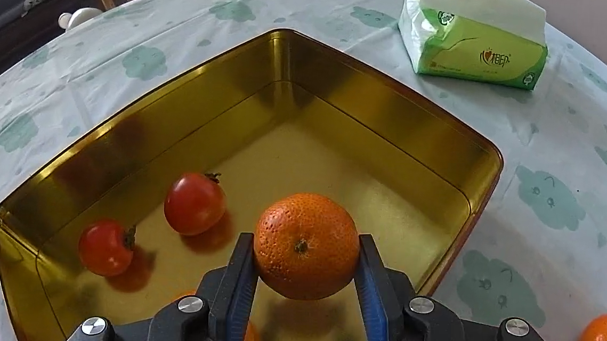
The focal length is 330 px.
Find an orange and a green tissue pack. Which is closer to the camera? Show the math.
Orange: pixel (307, 240), depth ≈ 10.3 cm
Green tissue pack: pixel (463, 26), depth ≈ 23.6 cm
Comparison: 10.3 < 23.6
Closer: orange
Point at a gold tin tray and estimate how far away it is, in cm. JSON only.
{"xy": [283, 115], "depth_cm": 23.5}
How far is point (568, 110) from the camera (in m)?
0.257
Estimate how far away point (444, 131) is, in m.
0.175
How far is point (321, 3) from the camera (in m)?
0.363
